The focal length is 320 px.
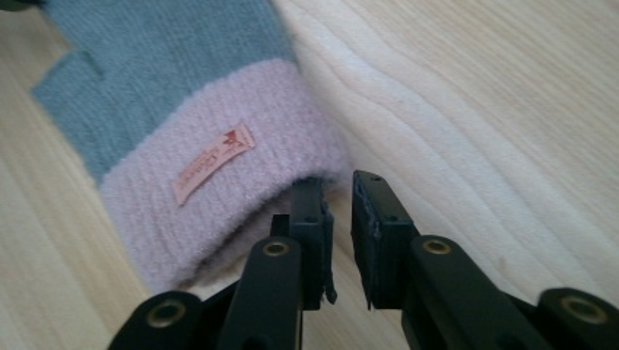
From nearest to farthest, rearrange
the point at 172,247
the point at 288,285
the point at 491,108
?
the point at 288,285 → the point at 172,247 → the point at 491,108

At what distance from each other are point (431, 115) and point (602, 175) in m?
0.070

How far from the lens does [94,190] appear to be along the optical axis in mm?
138

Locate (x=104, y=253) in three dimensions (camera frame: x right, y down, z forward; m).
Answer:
(-0.089, 0.034, 0.137)

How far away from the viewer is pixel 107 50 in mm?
142

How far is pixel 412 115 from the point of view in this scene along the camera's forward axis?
0.136 meters

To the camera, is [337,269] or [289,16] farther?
[289,16]

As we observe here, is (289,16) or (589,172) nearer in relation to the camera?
(589,172)

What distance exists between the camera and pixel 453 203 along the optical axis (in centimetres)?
12.8

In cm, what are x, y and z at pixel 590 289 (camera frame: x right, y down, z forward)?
(10.5, 4.3, 11.8)

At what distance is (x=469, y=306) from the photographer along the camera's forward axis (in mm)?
53

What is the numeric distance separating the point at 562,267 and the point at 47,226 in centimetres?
21.6

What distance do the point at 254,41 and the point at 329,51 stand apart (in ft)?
0.112

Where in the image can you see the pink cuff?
(219, 212)

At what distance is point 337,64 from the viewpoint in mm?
144

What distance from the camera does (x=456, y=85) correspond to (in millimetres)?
137

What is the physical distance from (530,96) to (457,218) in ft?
0.201

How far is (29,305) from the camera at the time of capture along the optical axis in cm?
13.6
